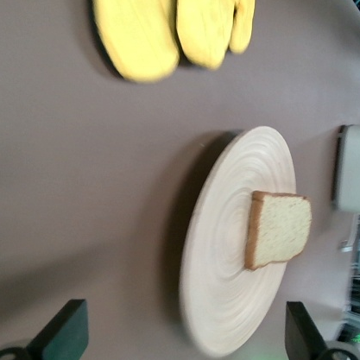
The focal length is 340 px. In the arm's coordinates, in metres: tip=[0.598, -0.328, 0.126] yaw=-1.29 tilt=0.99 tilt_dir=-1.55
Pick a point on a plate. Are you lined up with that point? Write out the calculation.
Plate: pixel (228, 256)
Spot straight below the gripper: (44, 243)
Gap right in the image ≈ 0.205 m
Gap up in the image ≈ -0.102 m
Image right, in the arm's axes = (cos(yaw), sin(yaw)) = (cos(-1.29), sin(-1.29)) = (0.277, -0.961)
Image up, in the arm's axes = (-sin(yaw), cos(yaw)) = (0.961, 0.277)
Move = gap right × image right + gap up × image up = 0.205 × (0.277, -0.961) + (-0.102) × (0.961, 0.277) = (-0.041, -0.225) m
New position = tip + move = (0.598, -0.328) + (-0.041, -0.225) = (0.557, -0.553) m
Distance to move = √((-0.041)² + (-0.225)²) = 0.229 m
Lined up (within 0.02 m)? 0.229 ≥ 0.02, so no
